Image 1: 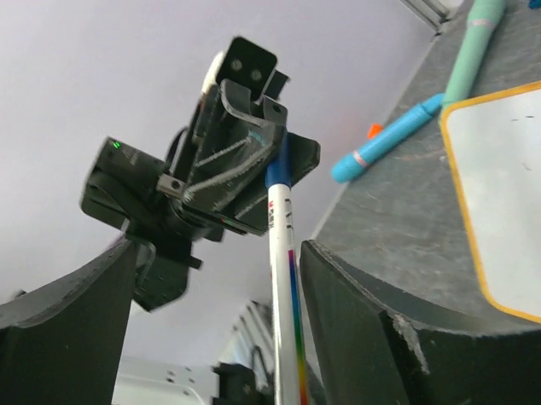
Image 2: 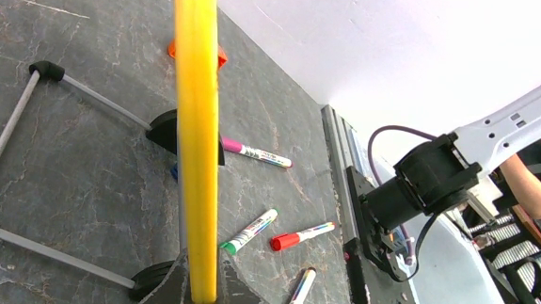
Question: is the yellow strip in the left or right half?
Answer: Left.

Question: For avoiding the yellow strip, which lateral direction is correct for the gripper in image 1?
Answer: Left.

